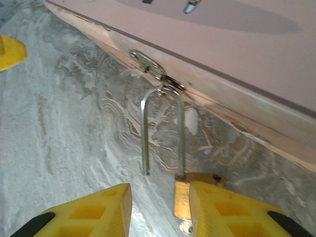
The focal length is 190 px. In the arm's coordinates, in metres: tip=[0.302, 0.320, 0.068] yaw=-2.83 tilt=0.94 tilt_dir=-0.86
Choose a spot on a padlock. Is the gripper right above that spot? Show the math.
Padlock: pixel (182, 200)
Going straight down, the gripper lands at: (180, 192)
Error right in the image ≈ 0.001 m
Error up in the image ≈ -0.004 m
Image right, in the arm's axes = (cos(yaw), sin(yaw)) = (cos(-2.83), sin(-2.83)) = (-0.952, -0.307)
Image up, in the arm's axes = (-sin(yaw), cos(yaw)) = (0.307, -0.952)
Move = error right * image right + error up * image up = 0.001 * (-0.952, -0.307) + (-0.004) * (0.307, -0.952) = (-0.002, 0.004) m
Target = tip + move = (0.302, 0.320) + (-0.002, 0.004) = (0.300, 0.324) m
Distance to move = sqrt((-0.002)^2 + 0.004^2) = 0.004 m
Lined up (within 0.02 m)? 0.004 < 0.02, so yes
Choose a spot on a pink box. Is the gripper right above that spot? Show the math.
Pink box: pixel (237, 74)
Going straight down, the gripper lands at: (180, 192)
Error right in the image ≈ 0.044 m
Error up in the image ≈ 0.030 m
Image right, in the arm's axes = (cos(yaw), sin(yaw)) = (cos(-2.83), sin(-2.83)) = (-0.952, -0.307)
Image up, in the arm's axes = (-sin(yaw), cos(yaw)) = (0.307, -0.952)
Move = error right * image right + error up * image up = 0.044 * (-0.952, -0.307) + 0.030 * (0.307, -0.952) = (-0.033, -0.042) m
Target = tip + move = (0.302, 0.320) + (-0.033, -0.042) = (0.269, 0.278) m
Distance to move = sqrt((-0.033)^2 + (-0.042)^2) = 0.053 m
Lined up (within 0.02 m)? 0.053 >= 0.02, so no
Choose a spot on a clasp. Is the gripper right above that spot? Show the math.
Clasp: pixel (149, 61)
Going straight down, the gripper lands at: (180, 192)
Error right in the image ≈ 0.011 m, after correcting for the viewing angle (in raw pixels, the point is left of the landing spot)
Error up in the image ≈ 0.052 m
Image right, in the arm's axes = (cos(yaw), sin(yaw)) = (cos(-2.83), sin(-2.83)) = (-0.952, -0.307)
Image up, in the arm's axes = (-sin(yaw), cos(yaw)) = (0.307, -0.952)
Move = error right * image right + error up * image up = 0.011 * (-0.952, -0.307) + 0.052 * (0.307, -0.952) = (0.005, -0.053) m
Target = tip + move = (0.302, 0.320) + (0.005, -0.053) = (0.307, 0.267) m
Distance to move = sqrt(0.005^2 + (-0.053)^2) = 0.053 m
Lined up (within 0.02 m)? 0.053 >= 0.02, so no
